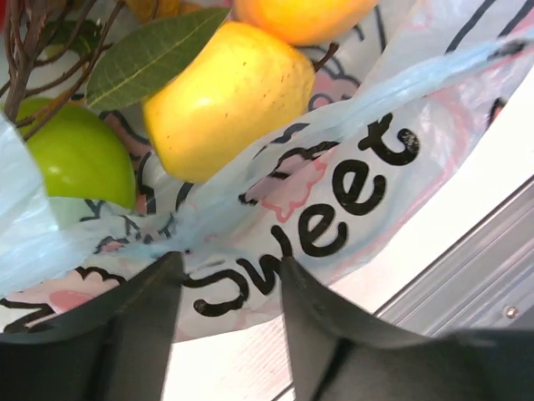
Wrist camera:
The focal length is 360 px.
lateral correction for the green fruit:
Left
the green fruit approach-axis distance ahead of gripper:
1.6 inches
